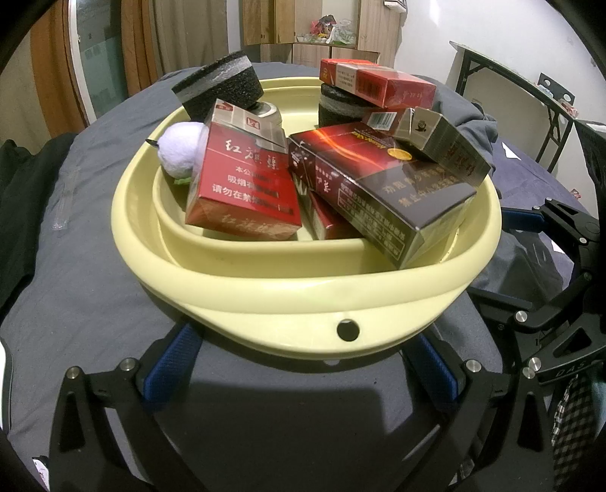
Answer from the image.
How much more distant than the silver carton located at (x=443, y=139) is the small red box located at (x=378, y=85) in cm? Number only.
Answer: 2.7
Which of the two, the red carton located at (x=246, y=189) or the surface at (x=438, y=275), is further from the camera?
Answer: red carton located at (x=246, y=189)
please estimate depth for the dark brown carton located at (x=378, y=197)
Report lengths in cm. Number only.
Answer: 9.0
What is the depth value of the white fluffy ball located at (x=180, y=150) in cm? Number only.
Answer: 12.2
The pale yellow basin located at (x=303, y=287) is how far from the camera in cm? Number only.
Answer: 7.7
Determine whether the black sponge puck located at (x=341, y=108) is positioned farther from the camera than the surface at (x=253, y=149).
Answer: Yep.
